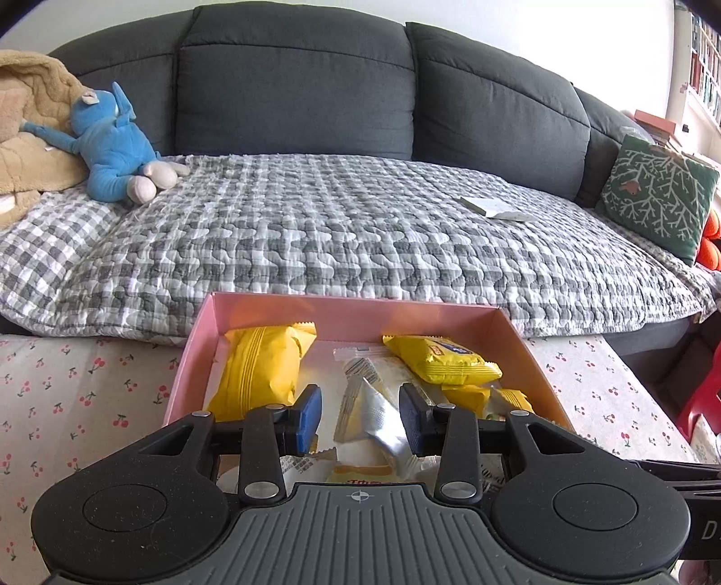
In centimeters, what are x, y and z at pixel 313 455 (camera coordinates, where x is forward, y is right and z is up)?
(16.5, -2.5, -7.6)

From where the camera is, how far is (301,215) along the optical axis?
0.356 meters

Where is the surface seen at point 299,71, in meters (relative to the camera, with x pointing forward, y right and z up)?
(0.583, -0.134, 0.518)

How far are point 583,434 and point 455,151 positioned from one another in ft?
2.292

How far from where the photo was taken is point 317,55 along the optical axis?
586 mm

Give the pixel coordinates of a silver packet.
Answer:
(374, 418)

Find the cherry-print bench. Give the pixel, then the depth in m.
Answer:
(90,382), 0.206 m

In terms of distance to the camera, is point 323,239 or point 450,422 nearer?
point 450,422

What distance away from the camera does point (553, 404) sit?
0.203 m

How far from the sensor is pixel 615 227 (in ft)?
2.459

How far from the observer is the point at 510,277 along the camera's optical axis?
32.8 cm

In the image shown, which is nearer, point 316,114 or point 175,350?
point 175,350

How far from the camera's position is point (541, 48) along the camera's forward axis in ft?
2.536

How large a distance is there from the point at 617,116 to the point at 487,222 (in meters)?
1.082

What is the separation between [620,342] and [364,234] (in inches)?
16.17

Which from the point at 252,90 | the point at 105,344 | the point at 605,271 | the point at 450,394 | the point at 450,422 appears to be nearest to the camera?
the point at 450,422

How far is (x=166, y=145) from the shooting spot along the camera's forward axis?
57.9 cm

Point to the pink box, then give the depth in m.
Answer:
(501, 344), 0.272 m

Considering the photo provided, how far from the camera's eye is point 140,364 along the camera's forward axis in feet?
0.770

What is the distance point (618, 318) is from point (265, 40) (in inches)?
33.72
